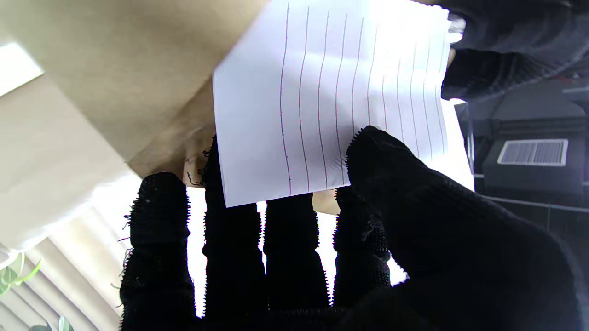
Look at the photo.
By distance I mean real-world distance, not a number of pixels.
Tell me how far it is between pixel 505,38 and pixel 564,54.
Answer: 4.5 cm
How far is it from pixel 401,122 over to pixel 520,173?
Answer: I'd say 354.0 cm.
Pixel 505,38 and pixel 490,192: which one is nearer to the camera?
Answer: Pixel 505,38 is in front.
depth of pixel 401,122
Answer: About 12.6 cm from the camera.
